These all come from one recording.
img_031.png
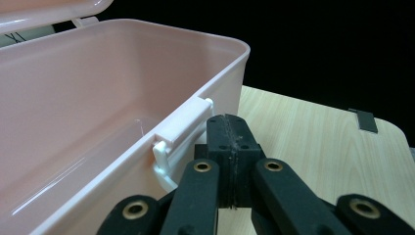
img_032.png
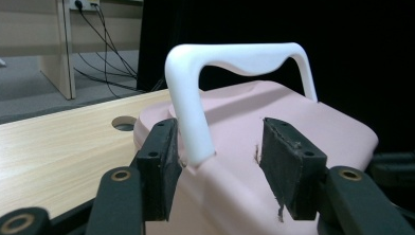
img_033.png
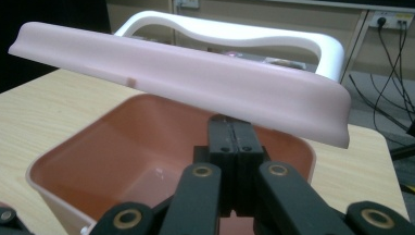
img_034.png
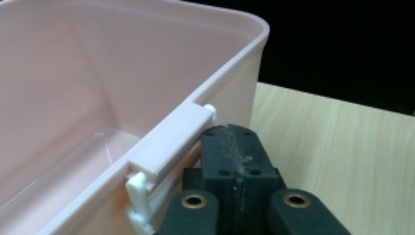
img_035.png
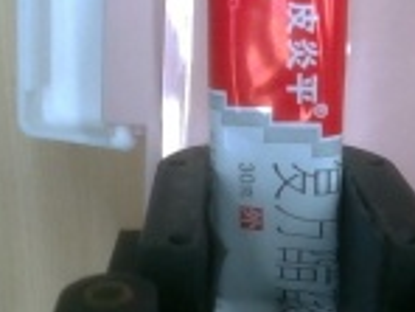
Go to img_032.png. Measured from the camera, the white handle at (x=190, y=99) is 142 mm away.
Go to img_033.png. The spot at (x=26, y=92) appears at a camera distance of 547 mm.
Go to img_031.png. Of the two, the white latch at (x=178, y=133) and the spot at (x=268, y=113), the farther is the spot at (x=268, y=113).
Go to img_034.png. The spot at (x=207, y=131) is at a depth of 99 mm.
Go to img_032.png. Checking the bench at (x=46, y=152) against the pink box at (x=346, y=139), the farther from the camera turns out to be the bench.
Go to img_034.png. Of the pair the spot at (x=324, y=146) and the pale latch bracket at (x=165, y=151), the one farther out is the spot at (x=324, y=146).
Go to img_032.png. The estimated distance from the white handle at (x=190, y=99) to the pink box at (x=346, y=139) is 158 mm.
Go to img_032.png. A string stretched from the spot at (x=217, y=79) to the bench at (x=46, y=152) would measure 1034 mm.
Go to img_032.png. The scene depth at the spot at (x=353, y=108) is 728 mm.
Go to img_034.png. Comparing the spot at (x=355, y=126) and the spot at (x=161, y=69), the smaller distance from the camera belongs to the spot at (x=161, y=69).
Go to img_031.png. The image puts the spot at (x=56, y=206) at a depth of 195 mm.
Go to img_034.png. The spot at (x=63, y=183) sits 236 mm from the camera.
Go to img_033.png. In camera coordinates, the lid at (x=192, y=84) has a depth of 95 mm.
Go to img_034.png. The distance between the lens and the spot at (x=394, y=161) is 269 mm.
